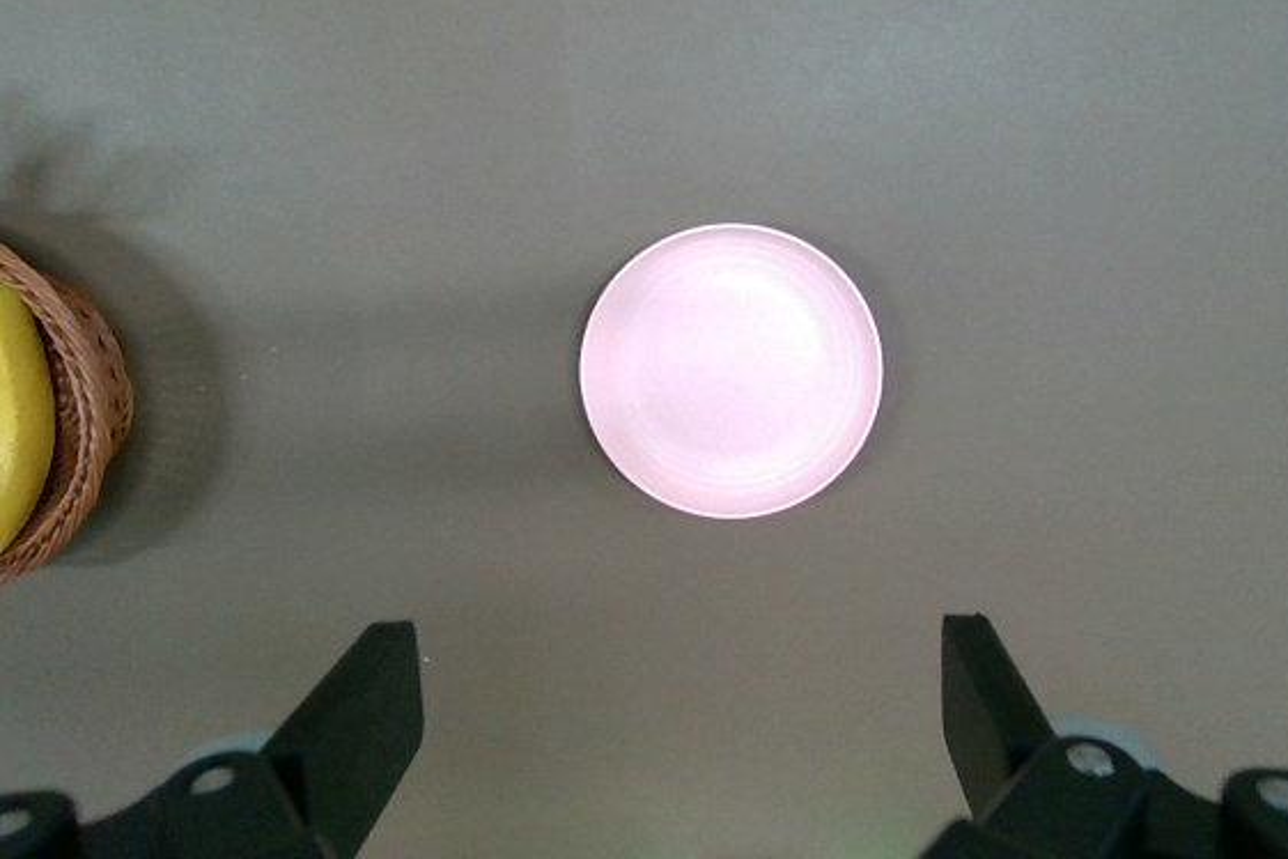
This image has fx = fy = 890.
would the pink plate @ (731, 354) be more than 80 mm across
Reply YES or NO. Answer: YES
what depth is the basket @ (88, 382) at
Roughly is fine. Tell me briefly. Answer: Estimated at 533 mm.
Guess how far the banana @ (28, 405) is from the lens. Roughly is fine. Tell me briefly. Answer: 556 mm, roughly.
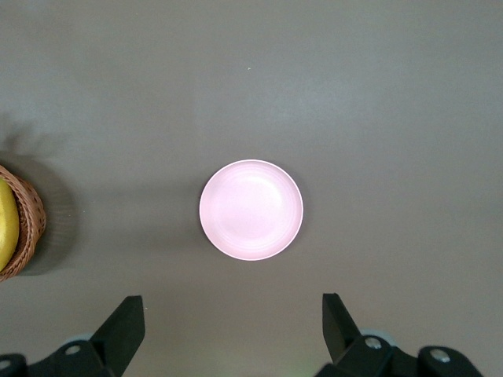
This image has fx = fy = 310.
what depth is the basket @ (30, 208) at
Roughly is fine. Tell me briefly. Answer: Estimated at 532 mm.
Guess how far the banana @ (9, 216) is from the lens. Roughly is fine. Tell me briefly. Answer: 554 mm, roughly.
